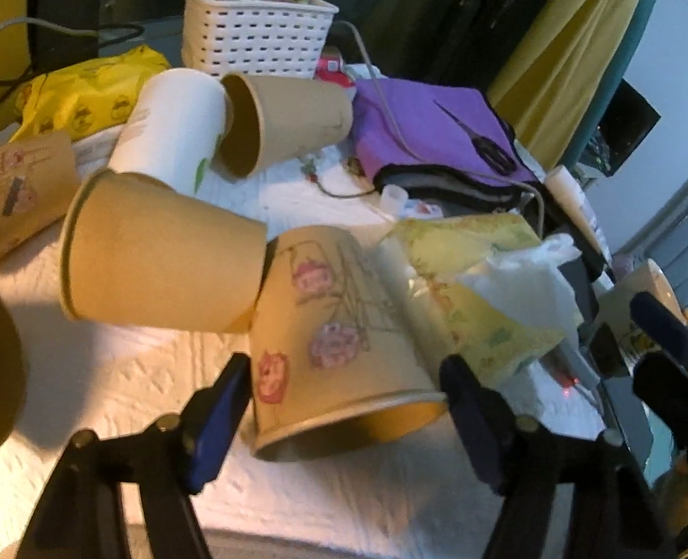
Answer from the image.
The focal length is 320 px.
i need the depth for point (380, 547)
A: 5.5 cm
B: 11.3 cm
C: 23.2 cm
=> B: 11.3 cm
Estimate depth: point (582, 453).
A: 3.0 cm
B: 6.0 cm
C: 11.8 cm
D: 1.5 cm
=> B: 6.0 cm
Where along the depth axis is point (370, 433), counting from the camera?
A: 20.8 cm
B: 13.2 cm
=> B: 13.2 cm
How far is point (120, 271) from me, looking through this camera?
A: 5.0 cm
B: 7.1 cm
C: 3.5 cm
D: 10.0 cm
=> D: 10.0 cm
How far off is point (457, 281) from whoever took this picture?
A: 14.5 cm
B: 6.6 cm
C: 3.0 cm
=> A: 14.5 cm
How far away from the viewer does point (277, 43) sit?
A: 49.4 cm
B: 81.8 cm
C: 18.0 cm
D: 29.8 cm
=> C: 18.0 cm
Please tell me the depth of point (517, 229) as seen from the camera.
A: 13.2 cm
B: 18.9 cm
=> B: 18.9 cm
